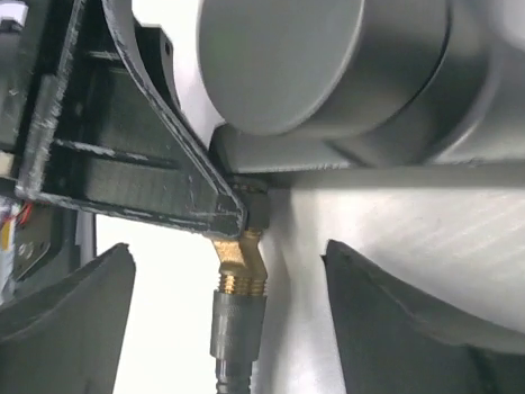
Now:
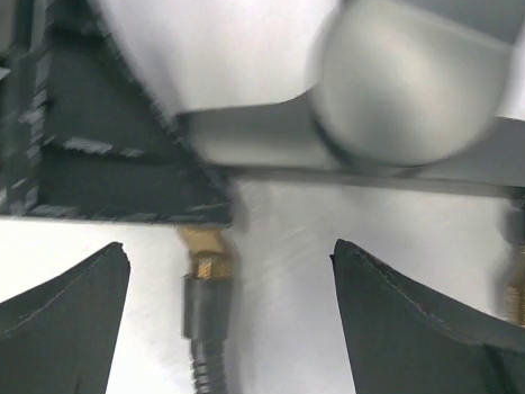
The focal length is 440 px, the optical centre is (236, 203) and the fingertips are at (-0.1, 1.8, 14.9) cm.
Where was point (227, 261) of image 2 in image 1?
[253, 275]
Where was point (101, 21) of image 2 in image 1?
[117, 46]
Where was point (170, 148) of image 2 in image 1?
[181, 153]
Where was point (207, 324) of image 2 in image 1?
[233, 342]
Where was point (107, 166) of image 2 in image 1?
[117, 167]
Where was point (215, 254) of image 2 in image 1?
[237, 267]
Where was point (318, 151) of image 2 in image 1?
[323, 147]
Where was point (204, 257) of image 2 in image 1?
[227, 269]
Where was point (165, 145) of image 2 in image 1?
[178, 152]
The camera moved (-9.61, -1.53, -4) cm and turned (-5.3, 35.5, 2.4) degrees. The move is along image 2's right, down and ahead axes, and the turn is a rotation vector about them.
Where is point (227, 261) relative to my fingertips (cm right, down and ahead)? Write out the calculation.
In image 1: (253, 275)
Lens distortion: small
Without the rotation = (253, 275) rotated by (5.3, -35.5, -2.4) degrees = (-48, 248)
Parallax in x = -48 - 227 = -275 px
Pixels from centre = -48 - 236 = -284 px
Depth = (focal length * move right - pixels from centre * move ahead) / parallax = (440 * (-9.61) - (-284) * (-4)) / (-275) = (-4228.4 - 1136) / (-275) = -5364.4 / (-275) = 19.5 cm
Right of the camera = (x - centre x) * depth / focal length = (227 - 236) * 19.5 / 440 = -0.4 cm
Down from the camera = (y - centre y) * depth / focal length = (261 - 203) * 19.5 / 440 = 2.6 cm
Offset = (right, down, depth) - fingertips = (-0.4, 2.6, 19.5) - (-0.1, 1.8, 14.9) = (-0.3, 0.8, 4.6) cm
Between the fingers? no
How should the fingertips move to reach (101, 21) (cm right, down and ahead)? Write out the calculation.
In image 1: (117, 46)
Lens distortion: small
Without the rotation = (117, 46) rotated by (5.3, -35.5, -2.4) degrees = (-337, -89)
Parallax in x = -337 - 101 = -438 px
Pixels from centre = -337 - 236 = -573 px
Depth = (focal length * move right - pixels from centre * move ahead) / parallax = (440 * (-9.61) - (-573) * (-4)) / (-438) = (-4228.4 - 2292) / (-438) = -6520.4 / (-438) = 14.9 cm
Right of the camera = (x - centre x) * depth / focal length = (101 - 236) * 14.9 / 440 = -4.6 cm
Down from the camera = (y - centre y) * depth / focal length = (21 - 203) * 14.9 / 440 = -6.2 cm
Offset = (right, down, depth) - fingertips = (-4.6, -6.2, 14.9) - (-0.1, 1.8, 14.9) = (-4.5, -8.0, 0.0) cm
Between the fingers? no
